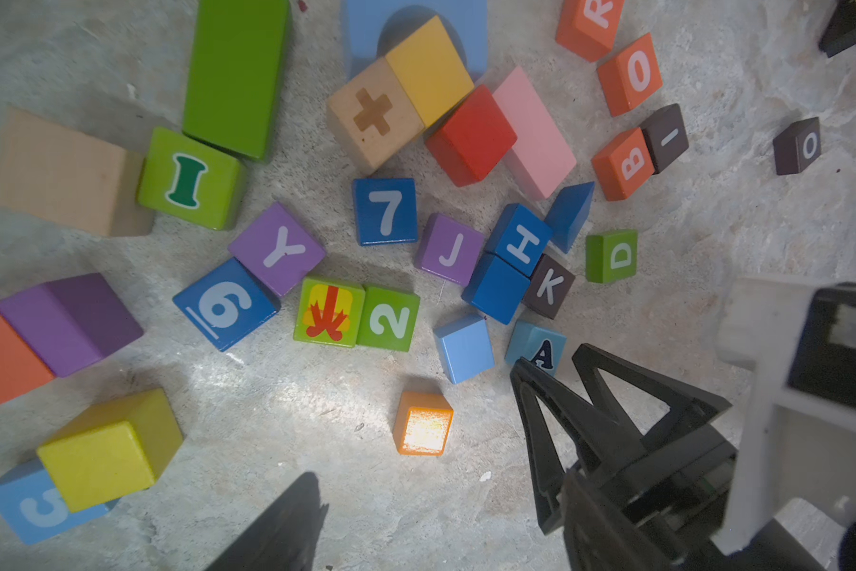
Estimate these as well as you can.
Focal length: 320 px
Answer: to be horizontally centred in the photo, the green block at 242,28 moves right.
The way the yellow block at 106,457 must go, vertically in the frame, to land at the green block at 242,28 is up.
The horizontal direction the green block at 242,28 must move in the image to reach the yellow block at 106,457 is left.
